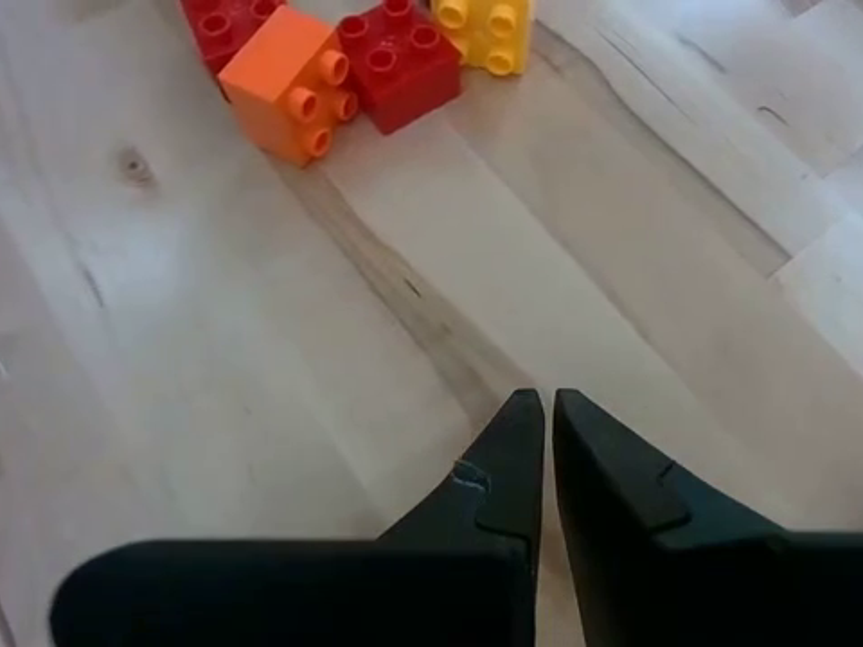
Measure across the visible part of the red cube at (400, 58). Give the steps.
Physical size: about 3.2 cm
Endpoints: (351, 83), (443, 37)
Size in the image = sqrt((443 - 351)^2 + (83 - 37)^2) = 103 px
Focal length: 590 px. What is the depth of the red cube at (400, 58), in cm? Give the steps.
Depth = focal length * physical size / size in the image = 590 * 3.2 / 103 = 18.3 cm
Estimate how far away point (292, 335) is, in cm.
16.9
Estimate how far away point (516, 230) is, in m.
0.185
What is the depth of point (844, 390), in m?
0.170
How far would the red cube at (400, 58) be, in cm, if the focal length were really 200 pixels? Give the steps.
Depth = focal length * physical size / size in the image = 200 * 3.2 / 103 = 6.2 cm
